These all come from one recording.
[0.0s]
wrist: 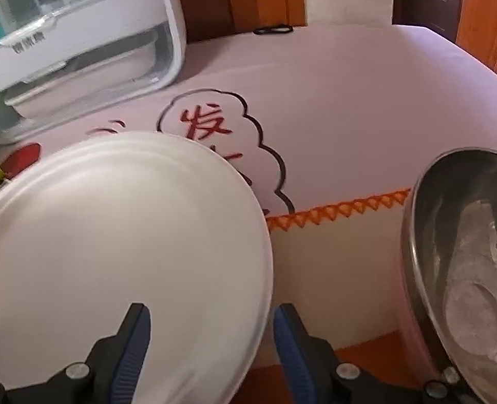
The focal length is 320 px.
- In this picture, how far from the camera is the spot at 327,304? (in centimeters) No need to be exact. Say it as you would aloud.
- Fourteen centimetres.
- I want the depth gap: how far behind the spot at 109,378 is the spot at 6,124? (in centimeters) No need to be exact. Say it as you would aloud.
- Nineteen centimetres.
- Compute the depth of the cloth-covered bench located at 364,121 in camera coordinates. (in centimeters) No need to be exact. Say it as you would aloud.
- Twenty-three centimetres.
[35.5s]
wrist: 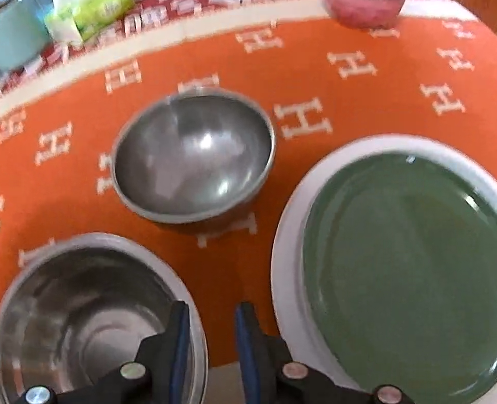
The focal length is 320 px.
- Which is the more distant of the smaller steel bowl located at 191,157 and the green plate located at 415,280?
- The smaller steel bowl.
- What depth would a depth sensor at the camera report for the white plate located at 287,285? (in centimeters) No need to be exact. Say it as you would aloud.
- Eighteen centimetres.
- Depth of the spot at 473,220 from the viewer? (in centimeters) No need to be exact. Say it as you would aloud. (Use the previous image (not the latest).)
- Eleven centimetres.
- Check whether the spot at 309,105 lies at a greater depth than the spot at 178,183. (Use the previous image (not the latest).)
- Yes.
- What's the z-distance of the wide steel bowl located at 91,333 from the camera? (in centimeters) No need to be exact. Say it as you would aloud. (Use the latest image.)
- Nineteen centimetres.
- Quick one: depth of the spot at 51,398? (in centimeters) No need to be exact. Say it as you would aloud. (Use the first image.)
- Five centimetres.
